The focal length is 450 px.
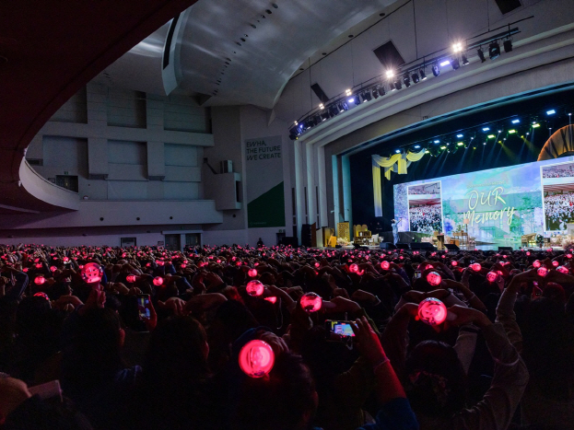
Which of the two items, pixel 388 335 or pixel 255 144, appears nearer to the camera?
pixel 388 335

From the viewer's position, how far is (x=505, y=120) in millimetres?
18978

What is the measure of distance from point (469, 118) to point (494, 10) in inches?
265

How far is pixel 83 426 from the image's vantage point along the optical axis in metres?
1.24

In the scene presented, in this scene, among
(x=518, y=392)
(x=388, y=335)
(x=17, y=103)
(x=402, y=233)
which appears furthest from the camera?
(x=402, y=233)

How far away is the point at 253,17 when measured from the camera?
17.1 m

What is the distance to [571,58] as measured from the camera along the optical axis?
15.0 meters

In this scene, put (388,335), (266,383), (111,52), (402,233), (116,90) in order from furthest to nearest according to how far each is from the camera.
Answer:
1. (116,90)
2. (402,233)
3. (111,52)
4. (388,335)
5. (266,383)

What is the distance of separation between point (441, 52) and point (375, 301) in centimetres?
1535

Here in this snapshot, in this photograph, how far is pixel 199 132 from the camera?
1290 inches

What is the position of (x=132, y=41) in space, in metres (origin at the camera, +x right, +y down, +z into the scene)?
(-1.37, -1.53, 3.95)

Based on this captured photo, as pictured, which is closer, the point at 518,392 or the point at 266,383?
the point at 266,383

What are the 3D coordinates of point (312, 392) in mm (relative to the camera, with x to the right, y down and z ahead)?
(82, 565, 1424)

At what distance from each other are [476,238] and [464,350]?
21.3 meters

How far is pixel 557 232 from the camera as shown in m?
19.0

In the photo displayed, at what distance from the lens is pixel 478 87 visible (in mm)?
18230

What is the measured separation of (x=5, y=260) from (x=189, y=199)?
2091cm

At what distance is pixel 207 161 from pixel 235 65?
1171 centimetres

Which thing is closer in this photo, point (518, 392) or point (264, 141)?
point (518, 392)

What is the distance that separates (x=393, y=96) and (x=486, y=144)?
5.70 m

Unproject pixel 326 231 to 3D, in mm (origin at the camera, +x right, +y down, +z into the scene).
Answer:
(2374, 999, 26898)

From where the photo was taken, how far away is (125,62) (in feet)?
72.4

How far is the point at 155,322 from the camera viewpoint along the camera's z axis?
3.42 m
